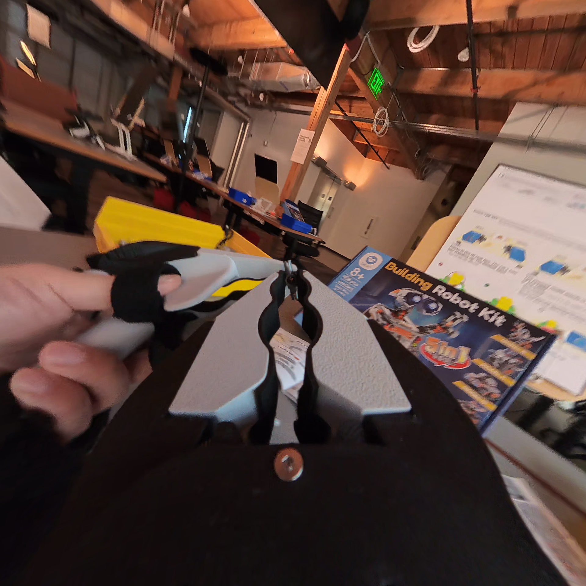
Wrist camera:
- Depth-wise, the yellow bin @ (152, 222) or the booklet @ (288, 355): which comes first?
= booklet
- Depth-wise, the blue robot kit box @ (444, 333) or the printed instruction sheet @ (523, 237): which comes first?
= blue robot kit box
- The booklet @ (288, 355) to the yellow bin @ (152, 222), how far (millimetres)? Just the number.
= 420
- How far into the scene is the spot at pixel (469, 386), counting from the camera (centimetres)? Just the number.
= 32.7
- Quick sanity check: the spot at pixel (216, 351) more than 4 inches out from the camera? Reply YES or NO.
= NO
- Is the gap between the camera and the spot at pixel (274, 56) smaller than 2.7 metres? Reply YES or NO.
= NO
